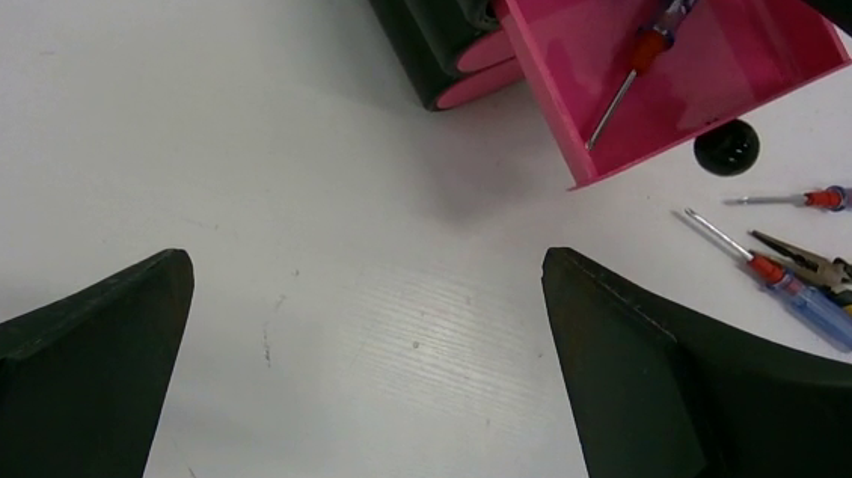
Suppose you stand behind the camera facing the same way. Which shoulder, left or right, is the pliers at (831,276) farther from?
left

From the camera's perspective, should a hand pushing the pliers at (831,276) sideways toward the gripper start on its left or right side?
right

